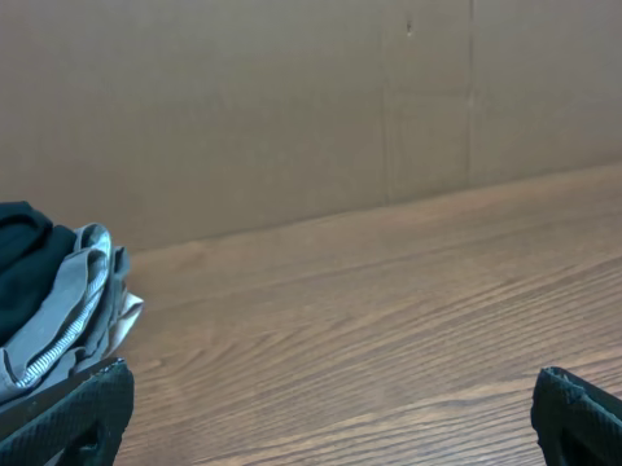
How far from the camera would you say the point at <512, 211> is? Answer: approx. 23.0 inches
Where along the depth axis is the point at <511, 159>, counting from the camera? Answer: approx. 27.0 inches
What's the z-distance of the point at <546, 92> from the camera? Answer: approx. 25.5 inches
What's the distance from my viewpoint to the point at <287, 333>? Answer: approx. 16.1 inches
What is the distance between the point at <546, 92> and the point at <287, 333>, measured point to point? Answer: approx. 22.2 inches
